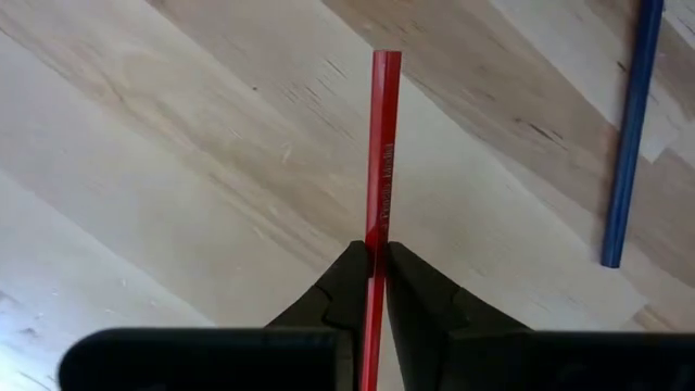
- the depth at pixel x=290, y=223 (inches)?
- 5.9 in, roughly.
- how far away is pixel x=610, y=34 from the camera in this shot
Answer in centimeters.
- 14.4 cm, roughly.
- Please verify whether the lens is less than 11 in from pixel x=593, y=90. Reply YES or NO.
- YES
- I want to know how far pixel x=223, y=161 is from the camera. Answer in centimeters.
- That's 14.5 cm.
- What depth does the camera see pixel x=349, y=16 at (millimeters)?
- I'd estimate 138 mm.
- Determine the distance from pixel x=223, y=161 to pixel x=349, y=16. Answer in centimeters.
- roughly 7.7 cm
